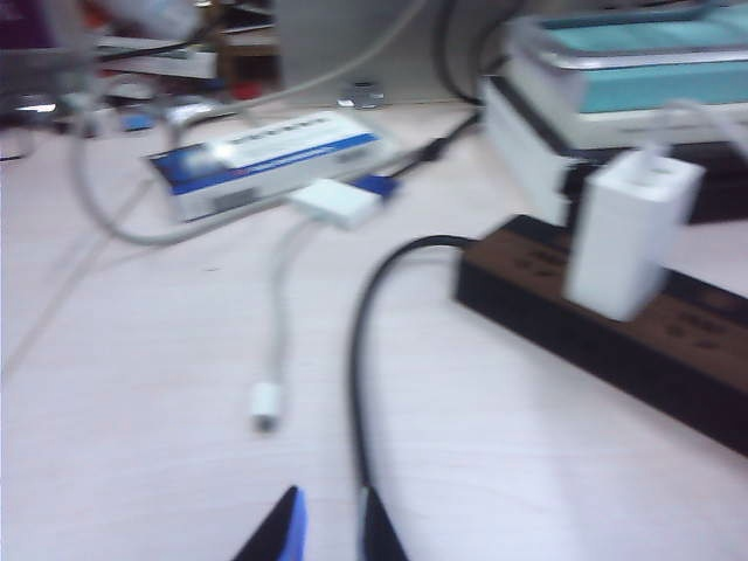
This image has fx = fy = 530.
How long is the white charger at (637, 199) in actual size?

~0.081 m

